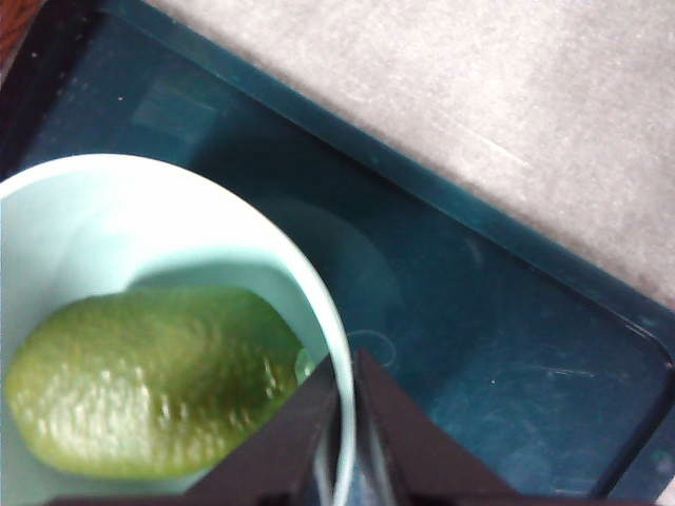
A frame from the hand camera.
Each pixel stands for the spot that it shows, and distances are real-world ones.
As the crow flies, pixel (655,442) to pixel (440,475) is 11.4 centimetres.
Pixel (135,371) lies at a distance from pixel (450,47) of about 13.7 centimetres.
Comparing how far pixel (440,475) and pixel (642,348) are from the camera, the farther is pixel (642,348).
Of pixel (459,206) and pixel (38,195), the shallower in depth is pixel (38,195).
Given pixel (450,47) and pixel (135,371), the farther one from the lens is pixel (450,47).
